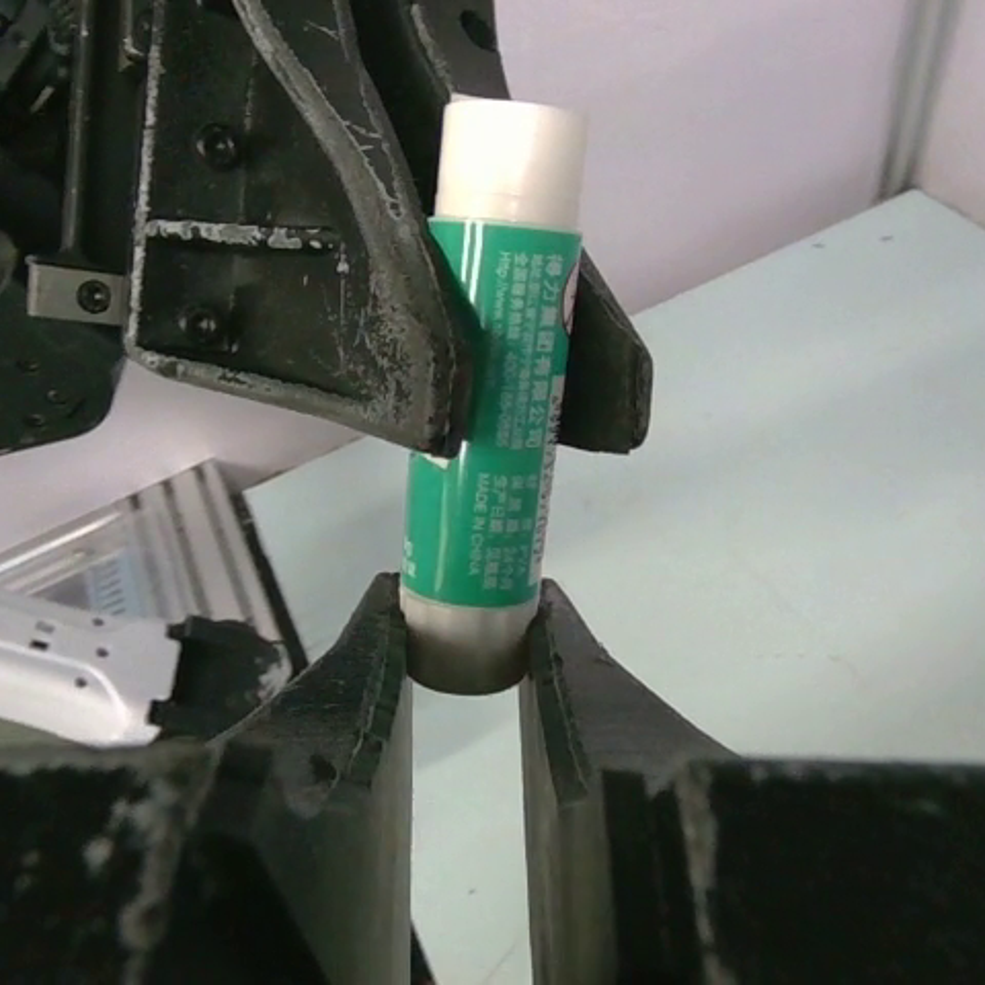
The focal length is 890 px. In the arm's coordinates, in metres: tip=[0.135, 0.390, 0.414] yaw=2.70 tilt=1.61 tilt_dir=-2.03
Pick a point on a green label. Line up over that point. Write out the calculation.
Green label: pixel (477, 493)
Spot straight below the gripper: (471, 597)
Offset right in the image ~ 0.010 m
Offset up in the image ~ -0.015 m (measured in the arm's xy plane; from this camera angle, the point appears above the landing spot)
Image right, in the arm's axes = (cos(yaw), sin(yaw)) = (cos(2.70), sin(2.70)) = (-0.904, 0.427)
Image up, in the arm's axes = (-sin(yaw), cos(yaw)) = (-0.427, -0.904)
Move = offset right * image right + offset up * image up = 0.010 * (-0.904, 0.427) + (-0.015) * (-0.427, -0.904) = (-0.003, 0.018) m
New position = tip + move = (0.135, 0.390) + (-0.003, 0.018) = (0.132, 0.408) m
Length of the move = sqrt((-0.003)**2 + 0.018**2) = 0.018 m
Lined up before moving (within 0.02 m)? 0.018 < 0.02, so yes
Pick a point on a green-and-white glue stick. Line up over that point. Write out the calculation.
Green-and-white glue stick: pixel (507, 234)
Spot straight below the gripper: (471, 597)
Offset right in the image ~ 0.019 m
Offset up in the image ~ 0.002 m
Image right, in the arm's axes = (cos(yaw), sin(yaw)) = (cos(2.70), sin(2.70)) = (-0.904, 0.427)
Image up, in the arm's axes = (-sin(yaw), cos(yaw)) = (-0.427, -0.904)
Move = offset right * image right + offset up * image up = 0.019 * (-0.904, 0.427) + 0.002 * (-0.427, -0.904) = (-0.018, 0.006) m
New position = tip + move = (0.135, 0.390) + (-0.018, 0.006) = (0.117, 0.396) m
Length of the move = sqrt((-0.018)**2 + 0.006**2) = 0.019 m
Lined up before moving (within 0.02 m)? 0.019 < 0.02, so yes
